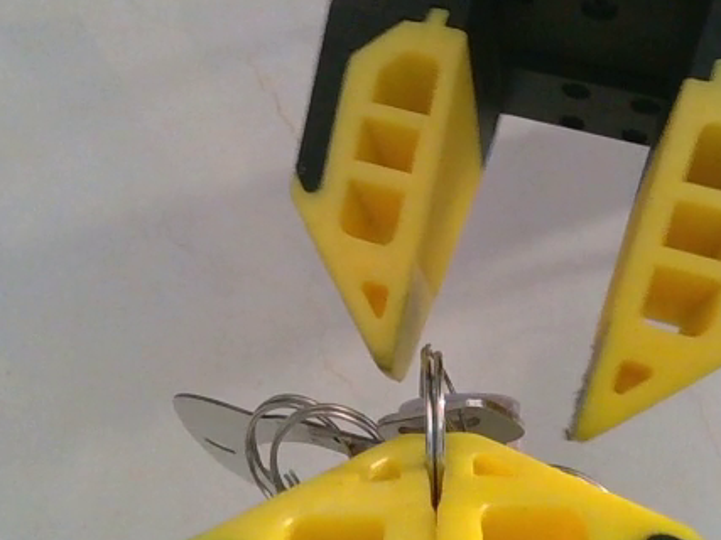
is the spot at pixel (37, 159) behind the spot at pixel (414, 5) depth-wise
yes
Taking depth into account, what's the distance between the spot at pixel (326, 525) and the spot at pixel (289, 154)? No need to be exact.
14 in
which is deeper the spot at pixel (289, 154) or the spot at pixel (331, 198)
the spot at pixel (289, 154)
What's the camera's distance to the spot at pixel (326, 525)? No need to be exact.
3 in
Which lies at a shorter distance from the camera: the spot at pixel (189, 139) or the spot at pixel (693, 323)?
the spot at pixel (693, 323)
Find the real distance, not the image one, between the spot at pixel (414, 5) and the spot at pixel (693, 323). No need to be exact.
3 in
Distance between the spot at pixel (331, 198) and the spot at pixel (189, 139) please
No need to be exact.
13 in
